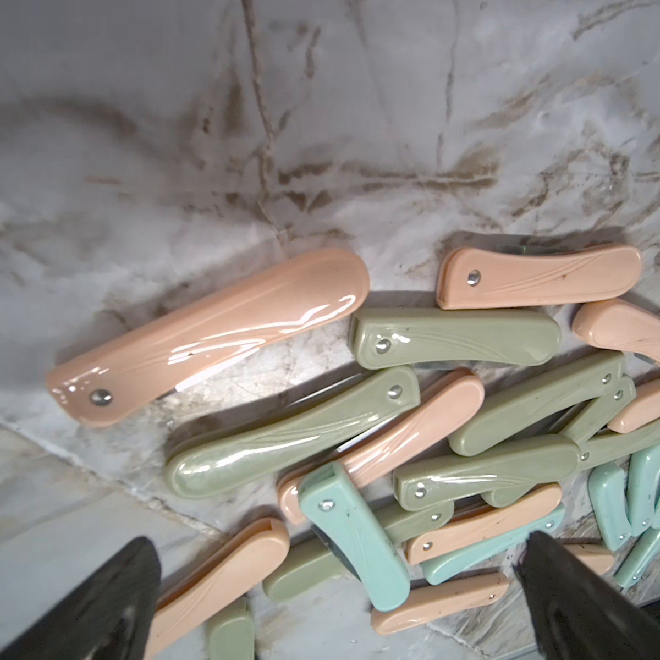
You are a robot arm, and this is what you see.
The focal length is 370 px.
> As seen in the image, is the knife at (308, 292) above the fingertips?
yes
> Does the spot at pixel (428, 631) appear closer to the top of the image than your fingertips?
no
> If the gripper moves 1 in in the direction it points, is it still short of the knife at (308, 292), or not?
yes
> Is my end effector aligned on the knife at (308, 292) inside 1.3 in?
no
